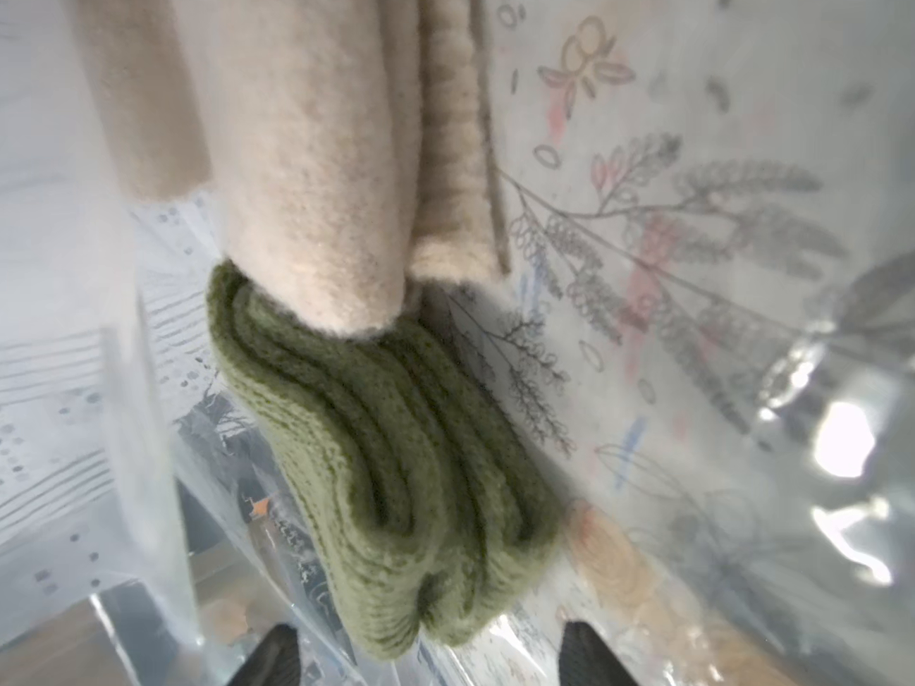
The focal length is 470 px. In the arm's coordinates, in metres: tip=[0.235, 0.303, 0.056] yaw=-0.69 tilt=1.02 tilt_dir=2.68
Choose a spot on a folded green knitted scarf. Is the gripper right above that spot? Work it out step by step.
Folded green knitted scarf: pixel (391, 469)
Going straight down, the gripper lands at: (600, 534)
Gap right in the image ≈ -0.040 m
Gap up in the image ≈ 0.005 m
Image right, in the arm's axes = (cos(yaw), sin(yaw)) = (cos(-0.69), sin(-0.69)) = (0.771, -0.637)
Image up, in the arm's axes = (-sin(yaw), cos(yaw)) = (0.637, 0.771)
Move = gap right × image right + gap up × image up = -0.040 × (0.771, -0.637) + 0.005 × (0.637, 0.771) = (-0.028, 0.029) m
Goal = tip + move = (0.235, 0.303) + (-0.028, 0.029) = (0.207, 0.332) m
Length of the move = √((-0.028)² + 0.029²) = 0.040 m
Lined up (within 0.02 m)? 0.040 ≥ 0.02, so no
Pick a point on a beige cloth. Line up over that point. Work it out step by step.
Beige cloth: pixel (317, 139)
Going straight down, the gripper lands at: (600, 534)
Gap right in the image ≈ -0.059 m
Gap up in the image ≈ 0.077 m
Image right, in the arm's axes = (cos(yaw), sin(yaw)) = (cos(-0.69), sin(-0.69)) = (0.771, -0.637)
Image up, in the arm's axes = (-sin(yaw), cos(yaw)) = (0.637, 0.771)
Move = gap right × image right + gap up × image up = -0.059 × (0.771, -0.637) + 0.077 × (0.637, 0.771) = (0.004, 0.097) m
Goal = tip + move = (0.235, 0.303) + (0.004, 0.097) = (0.239, 0.400) m
Length of the move = √(0.004² + 0.097²) = 0.097 m
Lined up already (within 0.02 m)? 0.097 ≥ 0.02, so no
